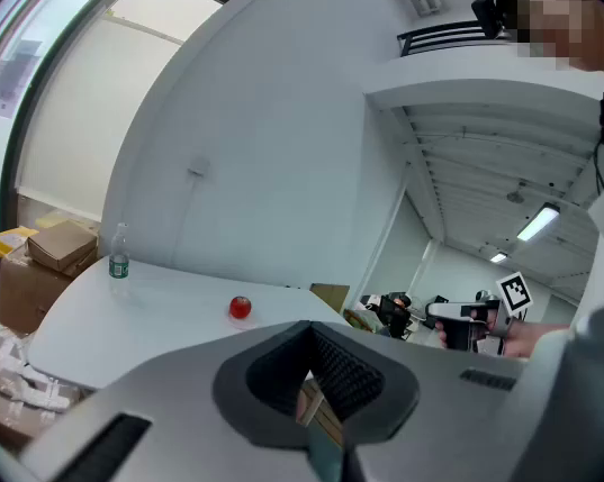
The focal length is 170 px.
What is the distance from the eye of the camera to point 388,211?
1.870 metres

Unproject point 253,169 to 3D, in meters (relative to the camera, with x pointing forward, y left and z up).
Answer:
(0.836, 0.254, 0.376)

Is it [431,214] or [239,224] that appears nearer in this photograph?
[239,224]

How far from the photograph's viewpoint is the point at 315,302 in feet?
3.154

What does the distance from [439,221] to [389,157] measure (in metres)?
2.981

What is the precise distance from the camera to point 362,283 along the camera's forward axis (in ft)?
6.425

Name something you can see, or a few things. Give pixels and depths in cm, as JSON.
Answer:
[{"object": "apple", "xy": [240, 309], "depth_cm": 56.3}]

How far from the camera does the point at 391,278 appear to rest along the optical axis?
3.260 m

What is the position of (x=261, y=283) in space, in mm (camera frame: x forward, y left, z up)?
(1089, 269, -282)

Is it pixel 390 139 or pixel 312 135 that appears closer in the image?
pixel 312 135

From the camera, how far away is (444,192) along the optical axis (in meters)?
2.362

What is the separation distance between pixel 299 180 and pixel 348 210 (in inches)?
22.40

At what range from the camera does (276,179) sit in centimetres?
92.8

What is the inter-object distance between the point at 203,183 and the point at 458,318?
3.177 feet

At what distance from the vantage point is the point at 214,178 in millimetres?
737

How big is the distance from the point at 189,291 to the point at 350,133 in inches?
55.76

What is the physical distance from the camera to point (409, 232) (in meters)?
3.141

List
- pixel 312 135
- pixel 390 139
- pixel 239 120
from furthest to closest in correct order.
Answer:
pixel 390 139 > pixel 312 135 > pixel 239 120
